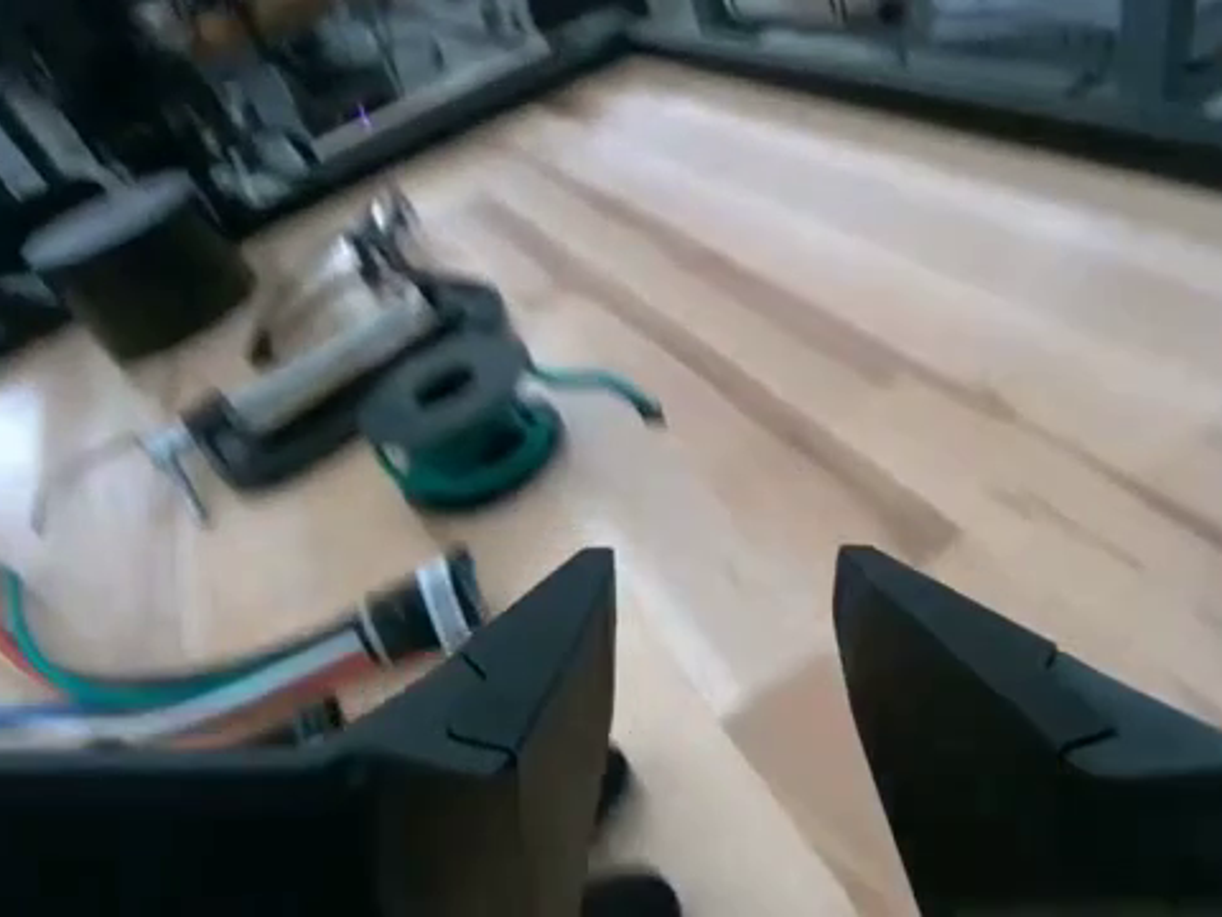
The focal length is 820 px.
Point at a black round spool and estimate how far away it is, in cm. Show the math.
Location: (136, 258)
Endpoints: (77, 312), (204, 219)
Apparent size = √((204 - 77)² + (312 - 219)²) = 157 px
Physical size ≈ 9.1 cm
Distance from the camera = focal length × physical size / apparent size = 820 × 9.1 / 157 = 47.5 cm
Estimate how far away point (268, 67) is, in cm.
197.1
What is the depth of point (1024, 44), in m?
1.32
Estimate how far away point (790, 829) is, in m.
0.18
